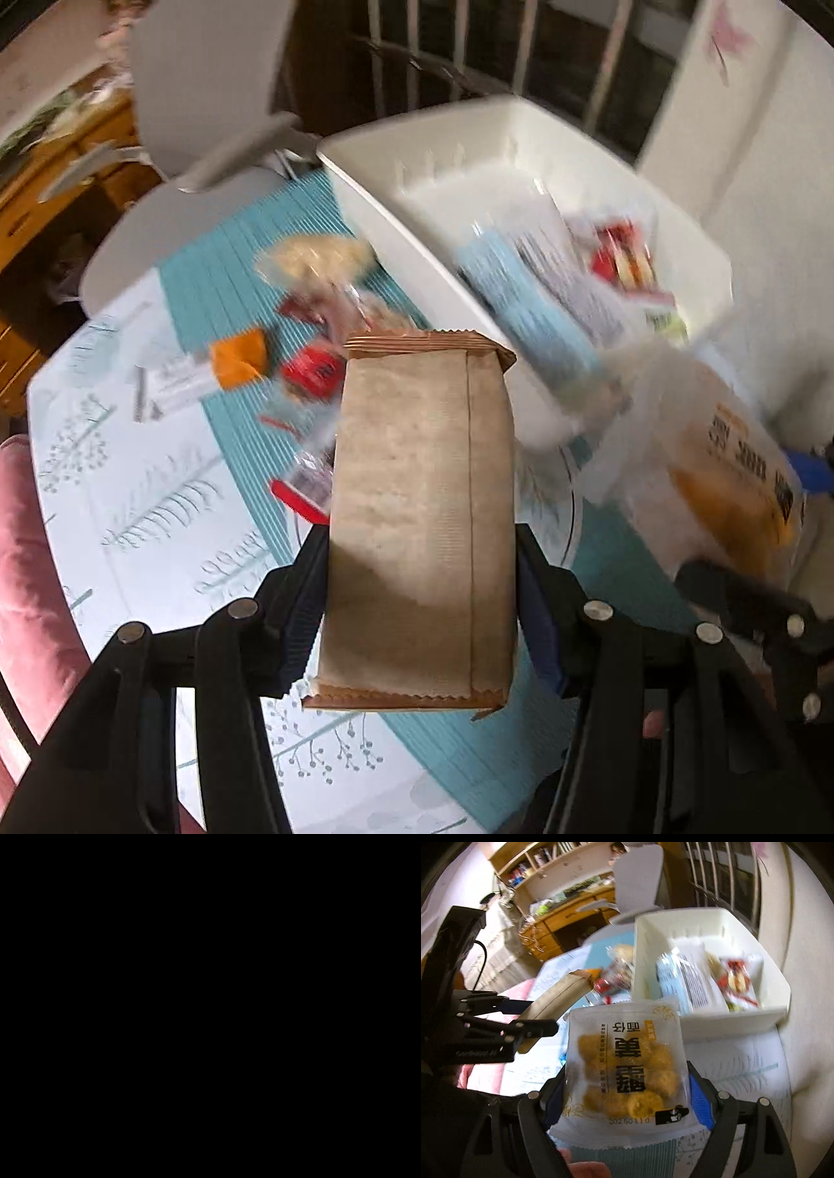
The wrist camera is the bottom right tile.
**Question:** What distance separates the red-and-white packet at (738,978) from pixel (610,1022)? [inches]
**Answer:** It comes to 8.8 in.

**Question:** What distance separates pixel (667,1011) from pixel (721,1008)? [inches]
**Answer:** It comes to 5.4 in.

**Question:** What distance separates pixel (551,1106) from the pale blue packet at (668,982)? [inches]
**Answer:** It comes to 9.5 in.

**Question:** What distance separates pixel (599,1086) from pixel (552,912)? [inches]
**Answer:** It comes to 54.6 in.

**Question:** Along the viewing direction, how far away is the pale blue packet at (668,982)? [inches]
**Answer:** Roughly 10.0 in from the viewpoint.

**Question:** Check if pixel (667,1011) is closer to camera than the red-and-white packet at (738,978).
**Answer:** yes

